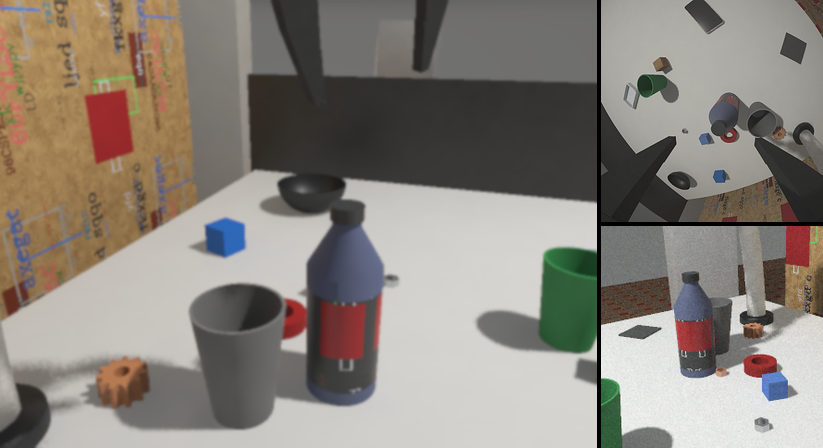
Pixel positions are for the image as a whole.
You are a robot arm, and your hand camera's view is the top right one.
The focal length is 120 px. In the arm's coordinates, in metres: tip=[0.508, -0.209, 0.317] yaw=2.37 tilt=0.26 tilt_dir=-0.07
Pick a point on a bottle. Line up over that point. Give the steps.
Bottle: at (724, 114)
Where the gripper would land: (734, 90)
Error right in the image ≈ -0.008 m
Error up in the image ≈ -0.025 m
Image right, in the arm's axes = (cos(yaw), sin(yaw)) = (cos(2.37), sin(2.37)) = (-0.717, 0.697)
Image up, in the arm's axes = (-sin(yaw), cos(yaw)) = (-0.697, -0.717)
Move = error right * image right + error up * image up = -0.008 * (-0.717, 0.697) + (-0.025) * (-0.697, -0.717) = (0.023, 0.012) m
Goal = tip + move = (0.508, -0.209) + (0.023, 0.012) = (0.531, -0.197) m
Distance to move = sqrt(0.023^2 + 0.012^2) = 0.026 m
Lined up before moving (within 0.02 m)? 0.026 >= 0.02, so no
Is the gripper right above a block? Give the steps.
Block: at (705, 139)
Where the gripper would land: (734, 90)
Error right in the image ≈ -0.090 m
Error up in the image ≈ -0.178 m
Image right, in the arm's axes = (cos(yaw), sin(yaw)) = (cos(2.37), sin(2.37)) = (-0.717, 0.697)
Image up, in the arm's axes = (-sin(yaw), cos(yaw)) = (-0.697, -0.717)
Move = error right * image right + error up * image up = -0.090 * (-0.717, 0.697) + (-0.178) * (-0.697, -0.717) = (0.189, 0.065) m
Goal = tip + move = (0.508, -0.209) + (0.189, 0.065) = (0.697, -0.144) m
Distance to move = sqrt(0.189^2 + 0.065^2) = 0.200 m
Lined up (within 0.02 m)? 0.200 >= 0.02, so no
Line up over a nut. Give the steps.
Nut: at (685, 130)
Where the gripper would land: (734, 90)
Error right in the image ≈ -0.178 m
Error up in the image ≈ -0.167 m
Image right, in the arm's axes = (cos(yaw), sin(yaw)) = (cos(2.37), sin(2.37)) = (-0.717, 0.697)
Image up, in the arm's axes = (-sin(yaw), cos(yaw)) = (-0.697, -0.717)
Move = error right * image right + error up * image up = -0.178 * (-0.717, 0.697) + (-0.167) * (-0.697, -0.717) = (0.244, -0.004) m
Goal = tip + move = (0.508, -0.209) + (0.244, -0.004) = (0.752, -0.213) m
Distance to move = sqrt(0.244^2 + (-0.004)^2) = 0.244 m
Lined up before moving (within 0.02 m)? 0.244 >= 0.02, so no
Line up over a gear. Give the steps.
Gear: at (780, 135)
Where the gripper would land: (734, 90)
Error right in the image ≈ 0.179 m
Error up in the image ≈ -0.138 m
Image right, in the arm's axes = (cos(yaw), sin(yaw)) = (cos(2.37), sin(2.37)) = (-0.717, 0.697)
Image up, in the arm's axes = (-sin(yaw), cos(yaw)) = (-0.697, -0.717)
Move = error right * image right + error up * image up = 0.179 * (-0.717, 0.697) + (-0.138) * (-0.697, -0.717) = (-0.032, 0.224) m
Goal = tip + move = (0.508, -0.209) + (-0.032, 0.224) = (0.476, 0.015) m
Distance to move = sqrt((-0.032)^2 + 0.224^2) = 0.226 m
Lined up before moving (within 0.02 m)? 0.226 >= 0.02, so no
